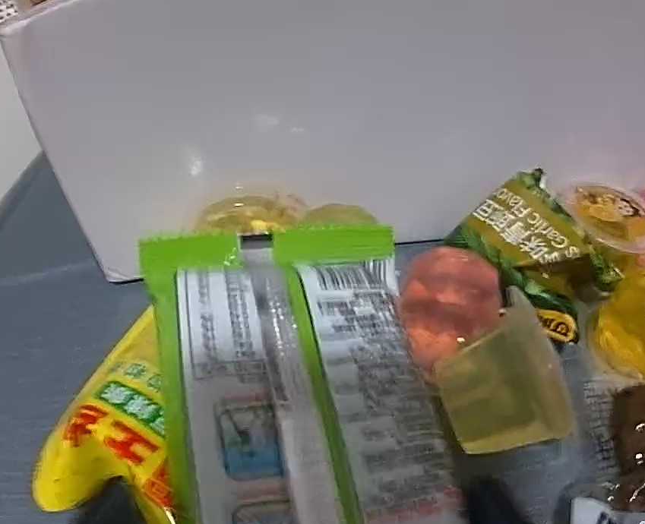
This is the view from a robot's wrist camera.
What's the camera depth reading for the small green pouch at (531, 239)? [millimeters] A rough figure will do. around 147 millimetres
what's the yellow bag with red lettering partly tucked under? the packet with green edges
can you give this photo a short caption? a pile of colourful snack packets and jelly cups on a grey surface in front of a white box-like panel.
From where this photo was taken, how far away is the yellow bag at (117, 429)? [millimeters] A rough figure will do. around 104 millimetres
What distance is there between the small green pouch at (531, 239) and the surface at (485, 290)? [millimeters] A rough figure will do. around 35 millimetres
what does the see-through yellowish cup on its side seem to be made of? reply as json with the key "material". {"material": "plastic"}
